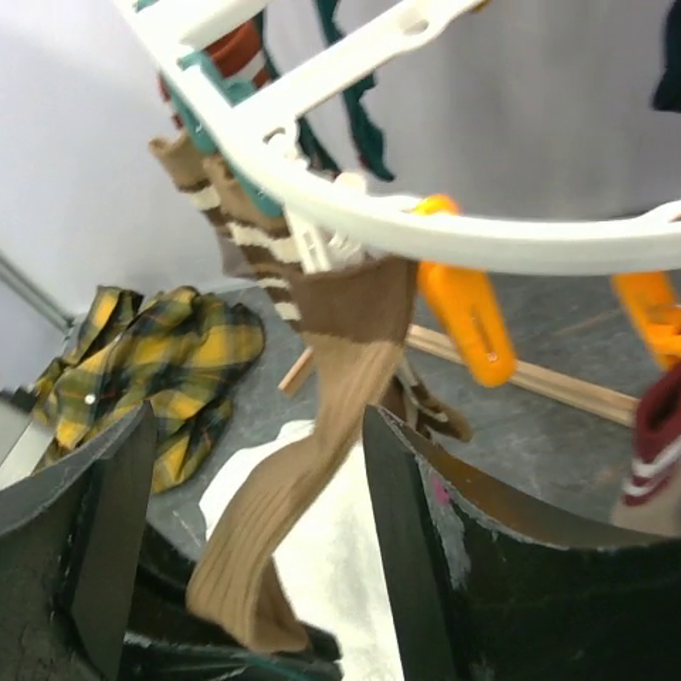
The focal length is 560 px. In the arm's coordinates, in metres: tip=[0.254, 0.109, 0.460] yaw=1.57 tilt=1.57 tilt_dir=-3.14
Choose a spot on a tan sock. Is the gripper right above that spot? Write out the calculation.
Tan sock: pixel (358, 308)
Going straight down, the gripper lands at: (504, 680)
Offset right in the image ≈ 0.027 m (measured parallel to the ground, though from here the point appears left of the landing spot)
Offset up in the image ≈ 0.047 m
Image right, in the arm's axes = (cos(yaw), sin(yaw)) = (cos(1.57), sin(1.57)) = (0.001, 1.000)
Image up, in the arm's axes = (-sin(yaw), cos(yaw)) = (-1.000, 0.001)
Move = offset right · image right + offset up · image up = 0.027 · (0.001, 1.000) + 0.047 · (-1.000, 0.001) = (-0.047, 0.027) m
Goal = tip + move = (0.254, 0.109) + (-0.047, 0.027) = (0.207, 0.136) m
Length of the move = √((-0.047)² + 0.027²) = 0.054 m
Lined up (within 0.02 m)? 0.054 ≥ 0.02, so no
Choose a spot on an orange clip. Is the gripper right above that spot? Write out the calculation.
Orange clip: pixel (458, 294)
Going straight down, the gripper lands at: (504, 680)
Offset right in the image ≈ 0.058 m (measured parallel to the ground, though from here the point appears left of the landing spot)
Offset up in the image ≈ 0.036 m
Image right, in the arm's axes = (cos(yaw), sin(yaw)) = (cos(1.57), sin(1.57)) = (0.001, 1.000)
Image up, in the arm's axes = (-sin(yaw), cos(yaw)) = (-1.000, 0.001)
Move = offset right · image right + offset up · image up = 0.058 · (0.001, 1.000) + 0.036 · (-1.000, 0.001) = (-0.036, 0.058) m
Goal = tip + move = (0.254, 0.109) + (-0.036, 0.058) = (0.218, 0.167) m
Length of the move = √((-0.036)² + 0.058²) = 0.068 m
Lined up (within 0.02 m)? 0.068 ≥ 0.02, so no
